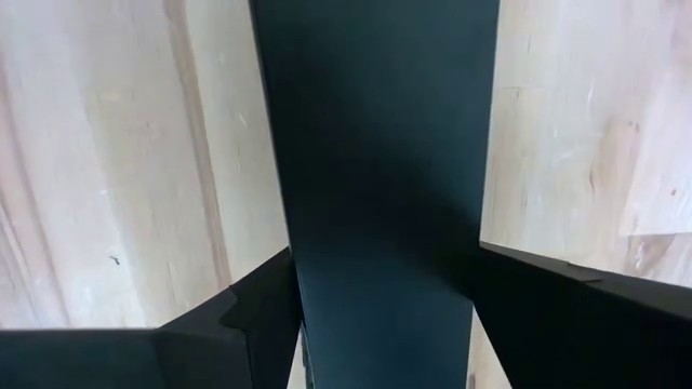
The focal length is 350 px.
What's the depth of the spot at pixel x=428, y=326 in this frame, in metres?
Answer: The camera is 0.093 m from the spot at pixel x=428, y=326.
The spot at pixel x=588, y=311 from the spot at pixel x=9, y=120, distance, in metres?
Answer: Roughly 0.189 m in a straight line.
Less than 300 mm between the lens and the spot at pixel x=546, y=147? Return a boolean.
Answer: True
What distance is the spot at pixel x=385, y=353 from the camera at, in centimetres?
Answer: About 9.5 cm.
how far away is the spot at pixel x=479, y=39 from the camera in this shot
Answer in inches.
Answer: Around 2.8 in.
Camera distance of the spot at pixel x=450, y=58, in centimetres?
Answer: It's roughly 7.1 cm from the lens.
